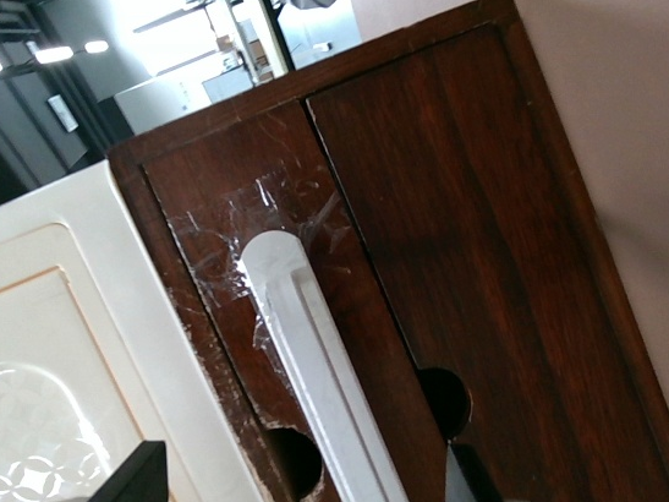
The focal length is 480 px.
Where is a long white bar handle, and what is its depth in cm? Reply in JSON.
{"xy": [317, 377], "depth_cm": 20.5}
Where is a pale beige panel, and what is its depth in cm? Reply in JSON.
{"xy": [42, 377], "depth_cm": 22.5}
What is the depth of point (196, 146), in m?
0.221
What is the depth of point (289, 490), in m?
0.240
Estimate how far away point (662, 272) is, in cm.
21.6
